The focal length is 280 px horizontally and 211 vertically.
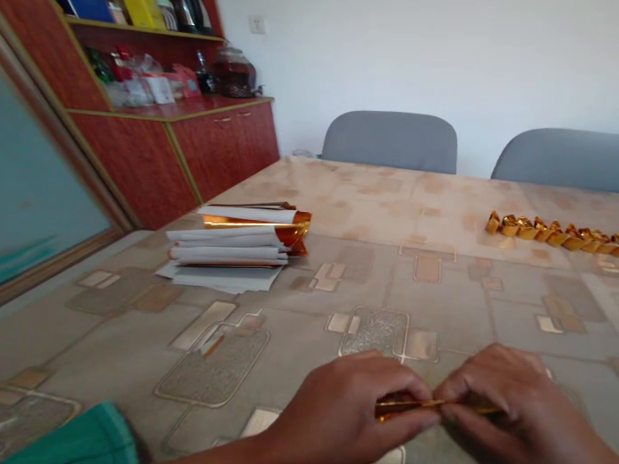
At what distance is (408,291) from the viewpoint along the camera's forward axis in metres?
0.36

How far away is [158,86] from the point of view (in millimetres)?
1298

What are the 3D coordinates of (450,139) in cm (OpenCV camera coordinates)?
(41.5, -36.7, 73.6)

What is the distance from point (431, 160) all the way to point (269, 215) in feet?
1.91

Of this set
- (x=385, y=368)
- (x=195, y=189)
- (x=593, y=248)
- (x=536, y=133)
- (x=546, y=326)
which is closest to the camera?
(x=385, y=368)

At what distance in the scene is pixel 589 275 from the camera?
33.8cm

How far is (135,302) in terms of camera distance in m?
0.39

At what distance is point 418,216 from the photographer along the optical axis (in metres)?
0.51

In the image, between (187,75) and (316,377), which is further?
(187,75)

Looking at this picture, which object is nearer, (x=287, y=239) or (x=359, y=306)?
(x=359, y=306)

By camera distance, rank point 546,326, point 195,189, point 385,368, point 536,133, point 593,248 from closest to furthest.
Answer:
point 385,368 < point 546,326 < point 593,248 < point 536,133 < point 195,189

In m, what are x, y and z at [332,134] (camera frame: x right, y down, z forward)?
(0.066, -0.379, 0.797)

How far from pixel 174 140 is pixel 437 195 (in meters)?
1.09

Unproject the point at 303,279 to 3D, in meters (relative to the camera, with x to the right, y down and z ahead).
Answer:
(-0.003, 0.081, 0.394)

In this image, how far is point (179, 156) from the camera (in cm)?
128.7

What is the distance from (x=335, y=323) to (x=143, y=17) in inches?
64.19

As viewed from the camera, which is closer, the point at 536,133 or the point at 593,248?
the point at 593,248

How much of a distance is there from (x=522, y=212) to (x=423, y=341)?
0.42m

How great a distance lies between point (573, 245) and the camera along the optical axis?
1.262 feet

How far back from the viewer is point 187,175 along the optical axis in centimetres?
135.7

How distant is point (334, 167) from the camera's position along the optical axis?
74.2 centimetres

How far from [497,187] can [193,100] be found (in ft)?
5.42

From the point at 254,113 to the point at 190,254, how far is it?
1.49 meters
